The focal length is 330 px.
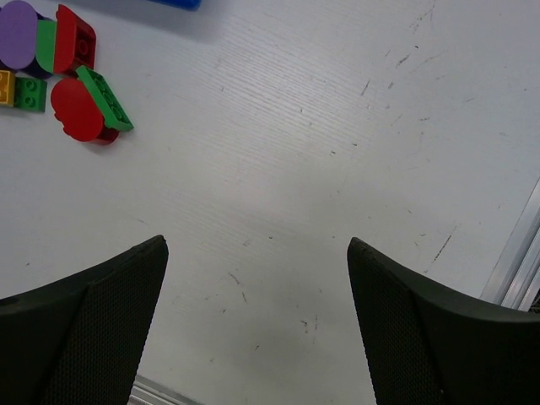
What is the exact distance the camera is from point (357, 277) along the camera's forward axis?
0.434 feet

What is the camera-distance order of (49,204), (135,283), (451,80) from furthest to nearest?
(49,204)
(451,80)
(135,283)

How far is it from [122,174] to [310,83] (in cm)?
21.3

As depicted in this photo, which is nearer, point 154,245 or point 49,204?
point 154,245

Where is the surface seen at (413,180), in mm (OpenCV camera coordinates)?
(140, -27, 322)

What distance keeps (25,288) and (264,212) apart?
10.87 inches

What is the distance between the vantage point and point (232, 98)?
0.330 m

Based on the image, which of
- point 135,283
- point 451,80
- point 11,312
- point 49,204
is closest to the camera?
point 11,312

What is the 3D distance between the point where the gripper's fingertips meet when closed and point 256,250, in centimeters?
19.0

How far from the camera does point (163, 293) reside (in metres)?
0.347

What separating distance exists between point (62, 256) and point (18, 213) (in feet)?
0.218

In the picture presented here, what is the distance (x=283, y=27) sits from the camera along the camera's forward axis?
0.323 meters

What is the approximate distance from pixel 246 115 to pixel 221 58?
0.062m

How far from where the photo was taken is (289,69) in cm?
32.5

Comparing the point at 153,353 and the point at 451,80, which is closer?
the point at 451,80

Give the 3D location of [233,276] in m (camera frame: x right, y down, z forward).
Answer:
(-0.038, 0.071, 0.340)

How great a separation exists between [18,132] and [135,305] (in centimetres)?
34.0

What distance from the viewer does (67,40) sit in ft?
1.006

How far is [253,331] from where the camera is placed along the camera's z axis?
34.2cm

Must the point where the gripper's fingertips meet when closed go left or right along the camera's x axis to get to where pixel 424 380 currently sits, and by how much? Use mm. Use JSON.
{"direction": "right", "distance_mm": 42}

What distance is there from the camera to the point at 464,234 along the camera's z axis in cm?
32.1

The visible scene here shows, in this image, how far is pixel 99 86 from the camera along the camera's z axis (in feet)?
1.061

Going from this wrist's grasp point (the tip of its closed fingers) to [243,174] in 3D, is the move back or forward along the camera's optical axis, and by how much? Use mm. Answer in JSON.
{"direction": "forward", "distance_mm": 184}

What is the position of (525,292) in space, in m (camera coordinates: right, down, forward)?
(0.256, 0.085, 0.328)

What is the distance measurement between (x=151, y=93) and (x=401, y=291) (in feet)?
1.062

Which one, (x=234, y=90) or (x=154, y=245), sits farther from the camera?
(x=234, y=90)

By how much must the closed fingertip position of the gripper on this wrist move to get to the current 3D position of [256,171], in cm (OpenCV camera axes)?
(-0.8, -5.2, 18.3)
